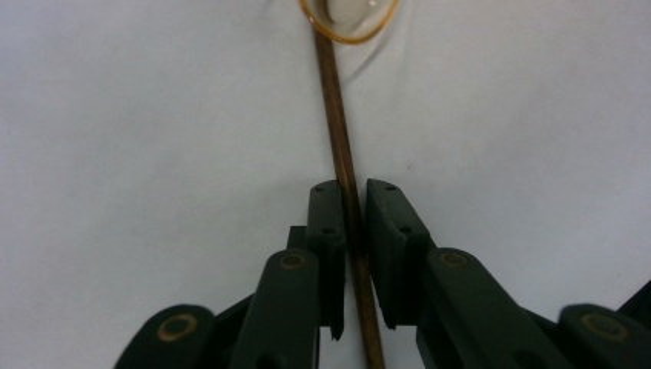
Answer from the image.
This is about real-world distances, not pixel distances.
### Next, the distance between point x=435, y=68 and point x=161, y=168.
Roughly 0.094 metres.

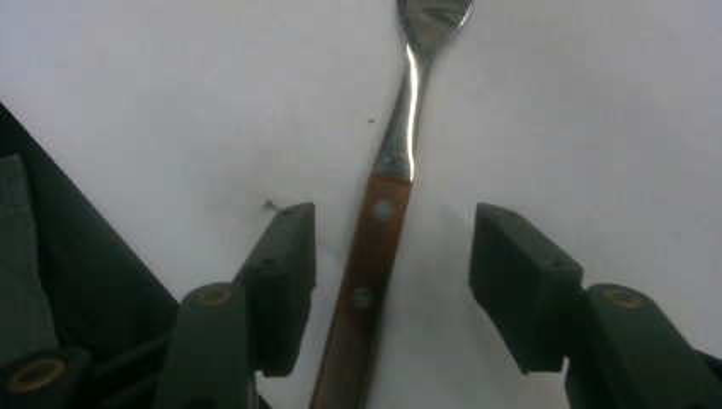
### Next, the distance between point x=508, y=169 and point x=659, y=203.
Roughly 0.049 metres.

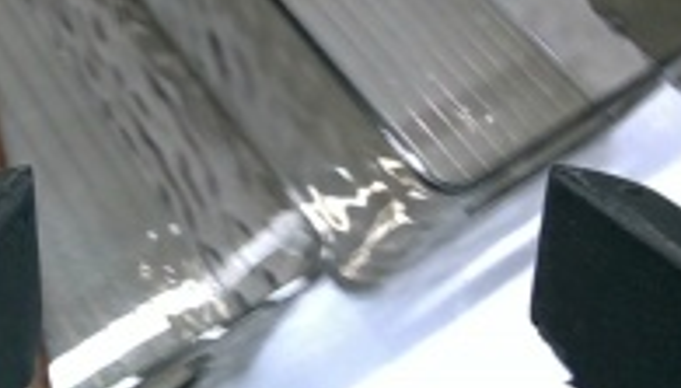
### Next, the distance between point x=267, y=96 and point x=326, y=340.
Roughly 0.082 metres.

